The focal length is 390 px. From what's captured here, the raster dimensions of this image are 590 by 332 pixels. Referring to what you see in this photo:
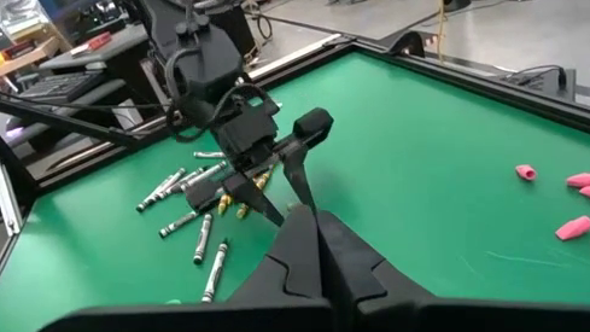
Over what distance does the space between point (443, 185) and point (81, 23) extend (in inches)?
60.60

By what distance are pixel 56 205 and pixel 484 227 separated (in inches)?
27.45

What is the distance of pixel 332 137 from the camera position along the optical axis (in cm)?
58.3

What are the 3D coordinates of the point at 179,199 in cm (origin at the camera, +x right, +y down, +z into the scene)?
(-17.1, 5.0, 57.4)

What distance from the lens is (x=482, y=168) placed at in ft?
1.386

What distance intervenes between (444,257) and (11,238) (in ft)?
2.231

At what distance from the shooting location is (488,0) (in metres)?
3.543

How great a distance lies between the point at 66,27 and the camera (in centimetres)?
146.3

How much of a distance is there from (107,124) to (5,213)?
0.438 m

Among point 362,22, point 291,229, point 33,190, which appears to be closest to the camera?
point 291,229

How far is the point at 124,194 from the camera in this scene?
25.29 inches

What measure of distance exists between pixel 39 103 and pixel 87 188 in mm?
548

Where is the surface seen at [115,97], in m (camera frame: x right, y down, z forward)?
(-0.538, -0.206, 1.148)

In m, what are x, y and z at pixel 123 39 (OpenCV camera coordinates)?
(-0.551, -0.407, 1.232)

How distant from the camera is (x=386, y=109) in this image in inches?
23.63

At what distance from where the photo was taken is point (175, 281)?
1.393ft

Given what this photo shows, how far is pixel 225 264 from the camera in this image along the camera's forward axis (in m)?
0.422

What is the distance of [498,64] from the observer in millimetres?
2545

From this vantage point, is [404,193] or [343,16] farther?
[343,16]

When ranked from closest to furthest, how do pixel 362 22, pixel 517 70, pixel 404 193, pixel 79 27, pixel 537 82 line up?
pixel 404 193 → pixel 537 82 → pixel 79 27 → pixel 517 70 → pixel 362 22

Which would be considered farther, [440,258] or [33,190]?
[33,190]

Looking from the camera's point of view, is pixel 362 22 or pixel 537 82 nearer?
pixel 537 82

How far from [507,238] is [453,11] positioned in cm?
380.9
